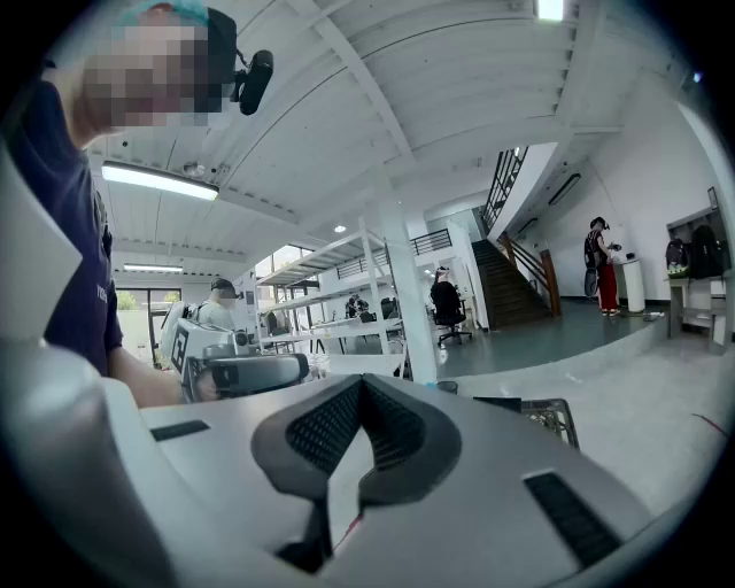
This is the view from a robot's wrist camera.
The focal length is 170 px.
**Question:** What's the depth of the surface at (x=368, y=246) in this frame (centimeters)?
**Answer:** 143.0

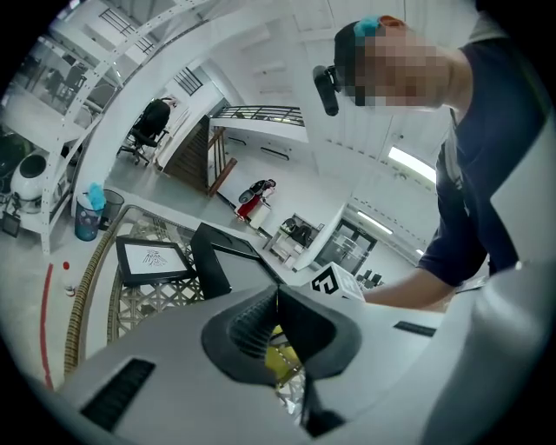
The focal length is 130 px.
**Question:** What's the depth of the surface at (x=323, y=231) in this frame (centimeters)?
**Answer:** 331.7

